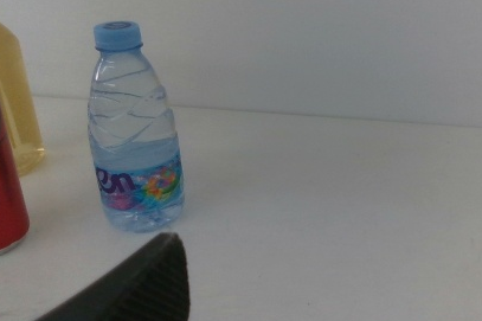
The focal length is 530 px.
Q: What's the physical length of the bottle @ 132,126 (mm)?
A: Roughly 167 mm.
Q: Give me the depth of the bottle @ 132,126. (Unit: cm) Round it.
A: Roughly 40 cm.
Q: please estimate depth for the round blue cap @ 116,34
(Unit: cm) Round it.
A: Roughly 38 cm.
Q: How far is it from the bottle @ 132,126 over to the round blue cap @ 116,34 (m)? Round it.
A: Roughly 0.07 m.
